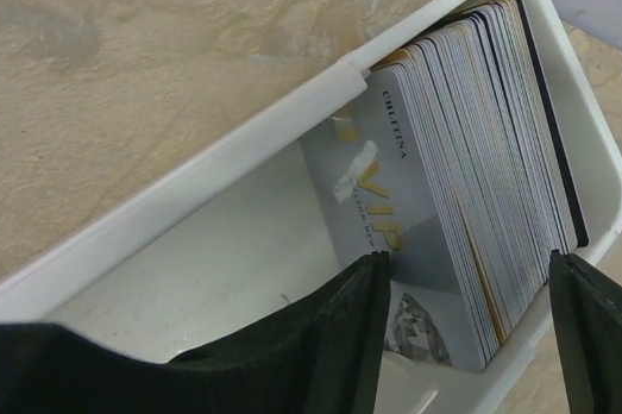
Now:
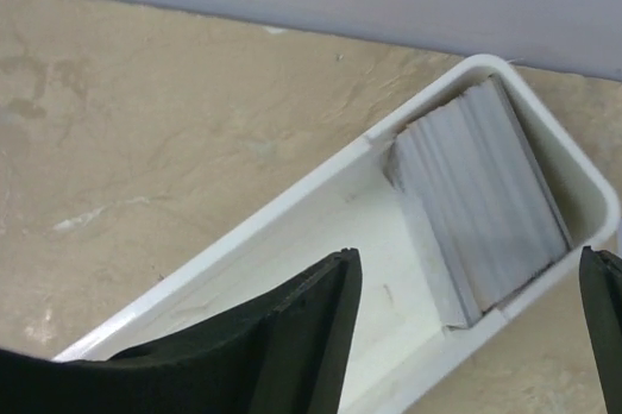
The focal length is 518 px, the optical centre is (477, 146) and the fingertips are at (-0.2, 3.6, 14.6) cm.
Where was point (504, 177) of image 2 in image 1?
[527, 148]
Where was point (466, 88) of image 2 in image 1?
[481, 6]
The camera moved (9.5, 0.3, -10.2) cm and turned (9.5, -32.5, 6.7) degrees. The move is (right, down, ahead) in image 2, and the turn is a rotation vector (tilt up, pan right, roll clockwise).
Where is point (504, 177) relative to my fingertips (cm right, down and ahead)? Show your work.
Match in image 1: (527, 148)
Lens distortion: small
With the camera's turn undone = (527, 148) rotated by (-9.5, 32.5, -6.7) degrees = (892, 221)
Shift in x = 892 - 504 = 388 px
Pixels from centre = 892 - 477 = 415 px
Depth = (focal length * move right - pixels from centre * move ahead) / shift = (518 * 9.5 - 415 * (-10.2)) / 388 = (4921 - (-4233)) / 388 = 9154 / 388 = 23.6 cm
Right of the camera = (x - centre x) * depth / focal length = (504 - 477) * 23.6 / 518 = 1.2 cm
Down from the camera = (y - centre y) * depth / focal length = (177 - 146) * 23.6 / 518 = 1.4 cm
From the fingertips = (right, down, depth) - fingertips = (1.2, 1.4, 23.6) - (-0.2, 3.6, 14.6) = (1.4, -2.2, 9.0) cm
Would the fingertips close on that exact spot? no
